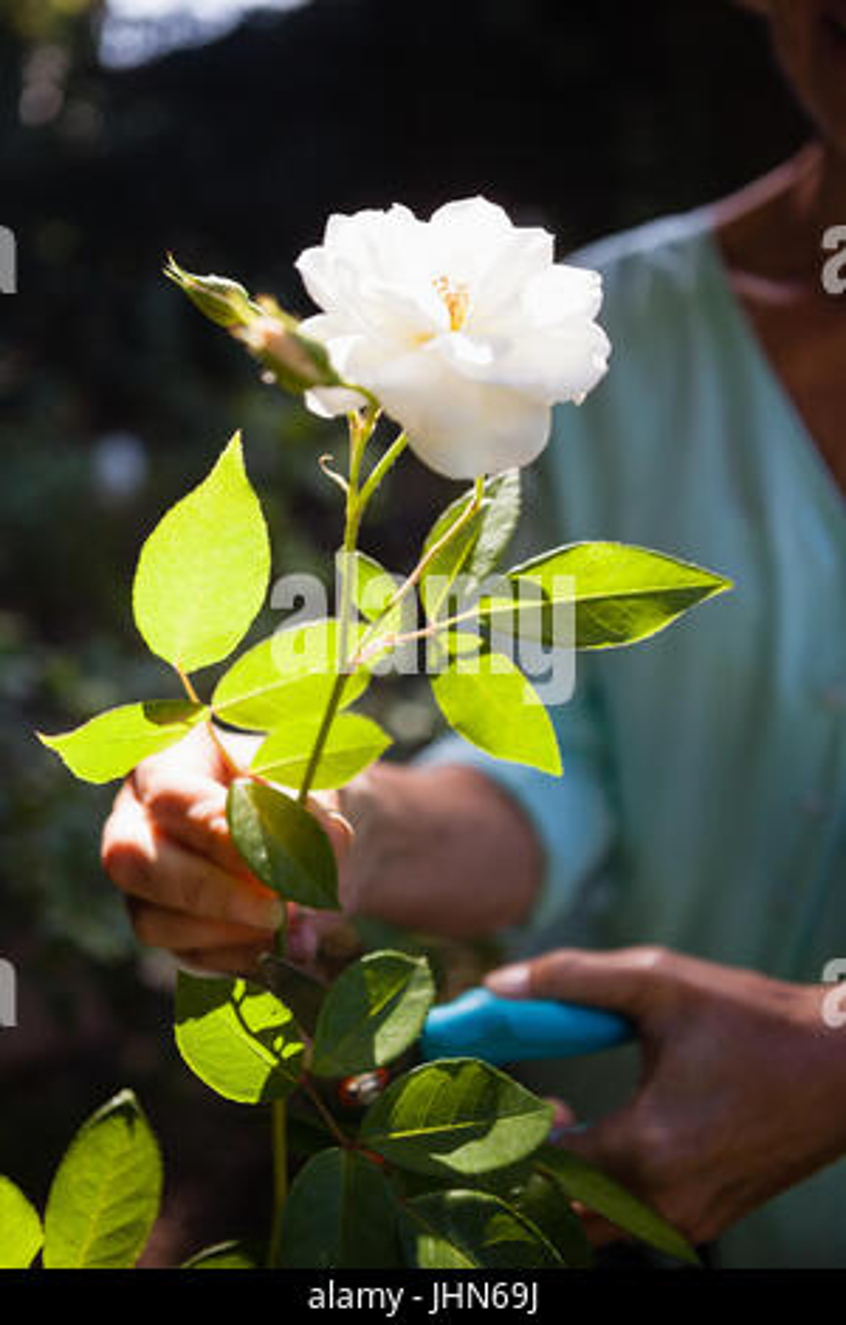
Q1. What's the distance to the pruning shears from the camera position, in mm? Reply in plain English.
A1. The camera sees the pruning shears at a depth of 675 millimeters.

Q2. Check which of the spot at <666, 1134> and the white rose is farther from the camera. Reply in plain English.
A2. For the spot at <666, 1134> versus the white rose, the deeper object is the spot at <666, 1134>.

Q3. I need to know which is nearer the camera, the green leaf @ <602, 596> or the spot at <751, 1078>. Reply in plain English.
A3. Between the green leaf @ <602, 596> and the spot at <751, 1078>, the lens is nearest to the green leaf @ <602, 596>.

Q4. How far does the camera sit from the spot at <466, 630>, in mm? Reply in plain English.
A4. The image puts the spot at <466, 630> at a depth of 544 millimeters.

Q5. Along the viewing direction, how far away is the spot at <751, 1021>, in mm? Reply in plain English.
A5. The distance between the lens and the spot at <751, 1021> is 769 millimeters.

